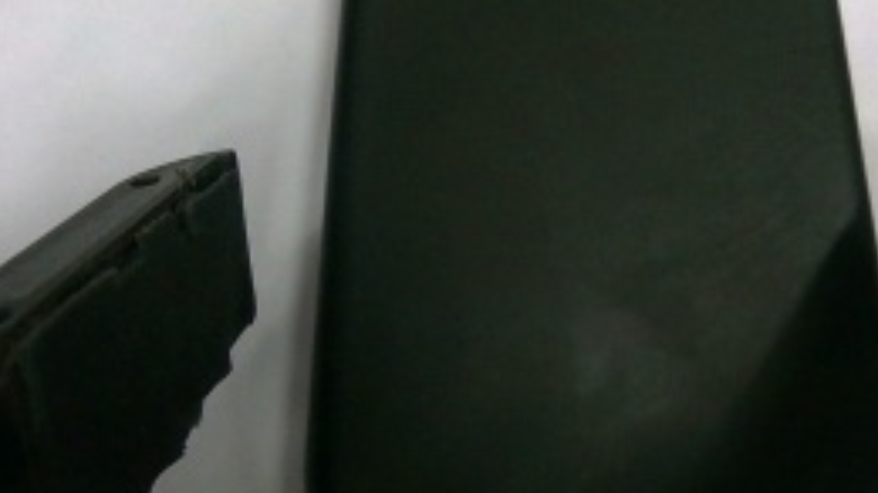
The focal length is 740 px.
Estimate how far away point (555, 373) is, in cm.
9.7
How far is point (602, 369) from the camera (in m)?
0.097
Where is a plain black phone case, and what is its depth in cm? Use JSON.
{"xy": [606, 383], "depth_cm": 9.7}
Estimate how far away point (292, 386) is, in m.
0.100
